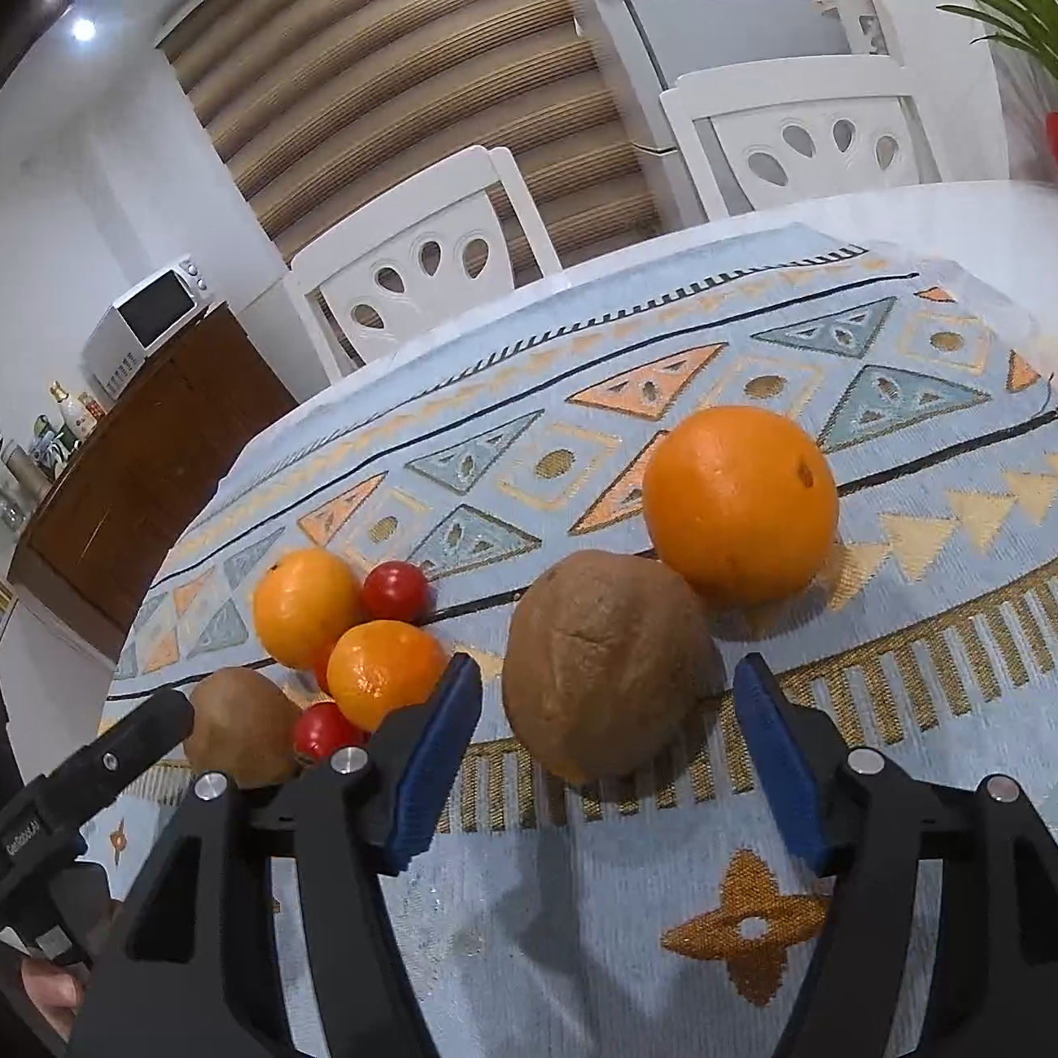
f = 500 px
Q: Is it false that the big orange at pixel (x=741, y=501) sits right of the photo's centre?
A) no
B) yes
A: A)
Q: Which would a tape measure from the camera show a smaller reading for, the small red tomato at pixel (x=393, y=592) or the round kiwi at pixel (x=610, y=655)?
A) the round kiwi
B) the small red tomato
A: A)
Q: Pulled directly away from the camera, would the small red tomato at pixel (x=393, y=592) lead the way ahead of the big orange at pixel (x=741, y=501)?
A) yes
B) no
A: A)
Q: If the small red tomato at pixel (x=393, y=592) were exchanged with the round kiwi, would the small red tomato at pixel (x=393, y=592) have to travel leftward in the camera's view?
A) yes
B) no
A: B)
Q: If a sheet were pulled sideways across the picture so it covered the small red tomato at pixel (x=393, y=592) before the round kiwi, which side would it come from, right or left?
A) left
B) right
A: A)
